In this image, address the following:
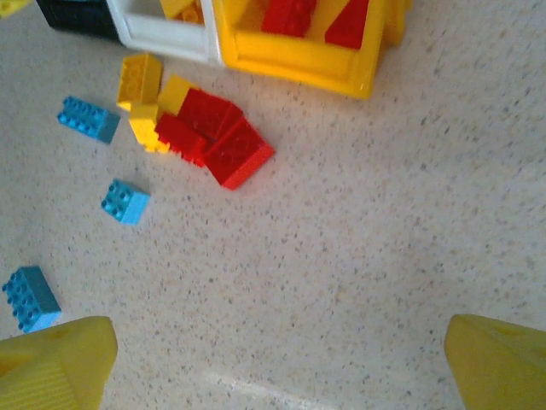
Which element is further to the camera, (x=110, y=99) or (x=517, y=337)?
(x=110, y=99)

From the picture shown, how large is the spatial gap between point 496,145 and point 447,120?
0.034m

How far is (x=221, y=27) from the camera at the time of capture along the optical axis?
240 mm

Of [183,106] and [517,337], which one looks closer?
[517,337]

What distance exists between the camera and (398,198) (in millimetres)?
226

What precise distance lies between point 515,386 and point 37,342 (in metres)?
0.103

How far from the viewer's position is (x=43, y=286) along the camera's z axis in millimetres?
344

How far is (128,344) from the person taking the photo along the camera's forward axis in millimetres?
297

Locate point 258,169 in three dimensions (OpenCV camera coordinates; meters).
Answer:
(-0.013, -0.031, 0.271)

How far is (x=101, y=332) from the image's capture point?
0.288 feet

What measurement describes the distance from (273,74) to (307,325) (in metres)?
0.183

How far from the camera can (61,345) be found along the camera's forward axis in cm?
7.3

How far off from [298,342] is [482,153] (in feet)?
0.578

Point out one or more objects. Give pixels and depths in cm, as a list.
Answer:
- orange-yellow bin (290, 70): 23.2 cm

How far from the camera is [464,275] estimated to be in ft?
0.671

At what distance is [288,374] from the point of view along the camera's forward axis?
238 mm

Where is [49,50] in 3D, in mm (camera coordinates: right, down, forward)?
(-279, -195, 410)

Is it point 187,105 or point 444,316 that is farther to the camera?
point 187,105
